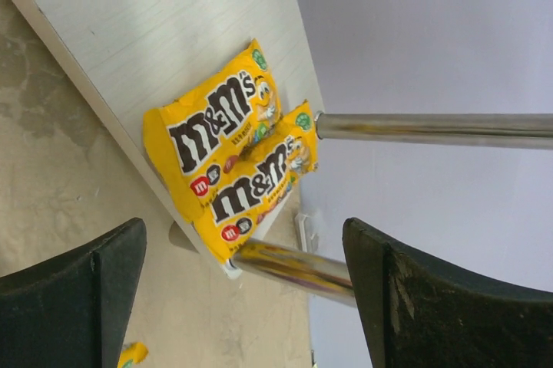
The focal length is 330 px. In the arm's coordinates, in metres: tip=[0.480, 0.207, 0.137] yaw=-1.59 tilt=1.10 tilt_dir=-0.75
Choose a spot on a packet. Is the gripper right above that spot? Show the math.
Packet: at (199, 130)
Going straight down, the gripper lands at: (173, 209)
Gap right in the picture ≈ 0.012 m
Gap up in the picture ≈ 0.041 m
Picture right, in the arm's axes = (cos(yaw), sin(yaw)) = (cos(-1.59), sin(-1.59)) = (-0.019, -1.000)
Picture up, in the arm's axes = (-sin(yaw), cos(yaw)) = (1.000, -0.019)
Move = gap right * picture right + gap up * picture up = 0.012 * (-0.019, -1.000) + 0.041 * (1.000, -0.019) = (0.041, -0.013) m
New position = tip + move = (0.480, 0.207) + (0.041, -0.013) = (0.521, 0.194) m
Length of the move = sqrt(0.041^2 + (-0.013)^2) = 0.043 m
Lined up (within 0.02 m)? 0.043 >= 0.02, so no
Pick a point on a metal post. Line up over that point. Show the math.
Metal post: at (520, 130)
Going straight down, the gripper lands at: (173, 209)
Gap right in the picture ≈ 0.192 m
Gap up in the picture ≈ 0.042 m
Picture right, in the arm's axes = (cos(yaw), sin(yaw)) = (cos(-1.59), sin(-1.59)) = (-0.019, -1.000)
Picture up, in the arm's axes = (-sin(yaw), cos(yaw)) = (1.000, -0.019)
Move = gap right * picture right + gap up * picture up = 0.192 * (-0.019, -1.000) + 0.042 * (1.000, -0.019) = (0.038, -0.193) m
New position = tip + move = (0.480, 0.207) + (0.038, -0.193) = (0.518, 0.014) m
Length of the move = sqrt(0.038^2 + (-0.193)^2) = 0.197 m
Lined up to begin with (within 0.02 m)? 0.197 >= 0.02, so no
